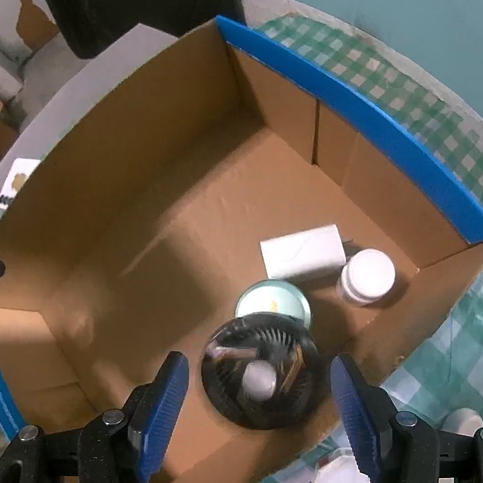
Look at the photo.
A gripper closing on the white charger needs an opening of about 28 millimetres.
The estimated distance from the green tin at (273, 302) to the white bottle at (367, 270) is 58 millimetres.
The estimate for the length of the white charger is 50 millimetres.
